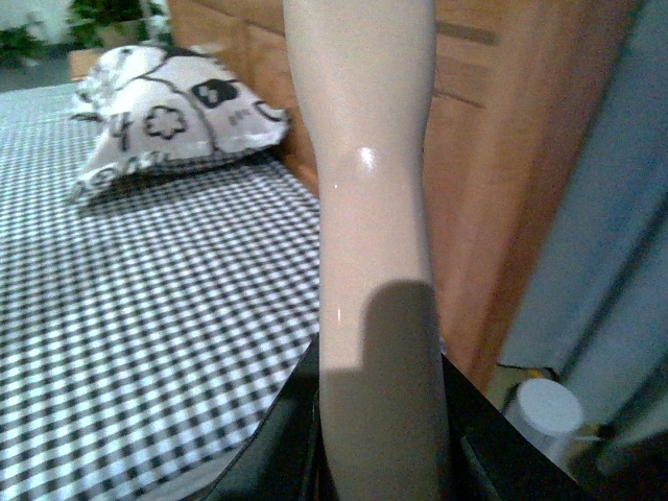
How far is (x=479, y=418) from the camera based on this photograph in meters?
0.070

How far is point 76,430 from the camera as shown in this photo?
40.4cm

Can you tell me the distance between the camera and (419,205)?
88 mm

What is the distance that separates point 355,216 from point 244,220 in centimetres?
64.3

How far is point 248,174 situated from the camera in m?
0.843

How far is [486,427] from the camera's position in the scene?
0.068 m

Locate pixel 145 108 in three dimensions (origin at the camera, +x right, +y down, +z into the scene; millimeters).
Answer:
(-323, -254, 711)

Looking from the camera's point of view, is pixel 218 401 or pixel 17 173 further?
pixel 17 173

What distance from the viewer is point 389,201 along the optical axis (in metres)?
0.084

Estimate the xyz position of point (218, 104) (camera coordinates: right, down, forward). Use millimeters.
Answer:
(-211, -278, 764)

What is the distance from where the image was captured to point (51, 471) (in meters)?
0.374

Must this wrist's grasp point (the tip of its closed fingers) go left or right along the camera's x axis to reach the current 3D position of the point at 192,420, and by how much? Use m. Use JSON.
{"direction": "left", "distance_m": 0.148}

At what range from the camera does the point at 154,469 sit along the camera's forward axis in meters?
0.376

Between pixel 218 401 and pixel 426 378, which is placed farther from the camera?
pixel 218 401

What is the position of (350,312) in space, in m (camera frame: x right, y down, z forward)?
(0.003, 0.010, 0.076)

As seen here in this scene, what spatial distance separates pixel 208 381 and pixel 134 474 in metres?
0.107

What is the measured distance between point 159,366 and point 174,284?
5.60 inches

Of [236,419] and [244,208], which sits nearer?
[236,419]

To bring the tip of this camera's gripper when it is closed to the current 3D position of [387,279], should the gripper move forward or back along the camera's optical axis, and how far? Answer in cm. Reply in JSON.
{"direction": "back", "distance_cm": 2.3}

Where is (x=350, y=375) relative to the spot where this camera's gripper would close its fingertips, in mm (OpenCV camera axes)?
(-5, -2, -28)

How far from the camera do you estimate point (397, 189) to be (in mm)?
86

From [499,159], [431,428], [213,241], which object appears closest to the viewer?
[431,428]

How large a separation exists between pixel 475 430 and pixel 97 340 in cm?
53.0

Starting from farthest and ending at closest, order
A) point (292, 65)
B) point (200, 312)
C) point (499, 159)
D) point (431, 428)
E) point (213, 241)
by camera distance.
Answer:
point (213, 241) > point (200, 312) > point (499, 159) > point (292, 65) > point (431, 428)

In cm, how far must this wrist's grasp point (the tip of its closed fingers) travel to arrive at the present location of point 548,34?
33.3

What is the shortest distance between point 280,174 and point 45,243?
423 mm

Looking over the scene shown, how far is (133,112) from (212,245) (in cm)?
28.3
